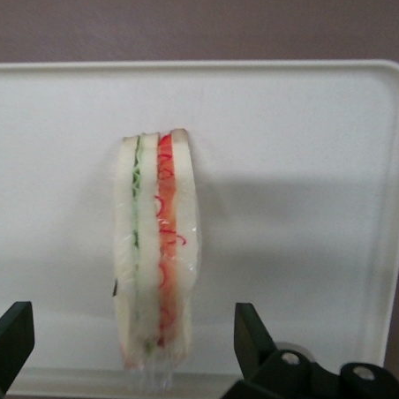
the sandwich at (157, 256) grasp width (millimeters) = 48
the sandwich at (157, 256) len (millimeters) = 151
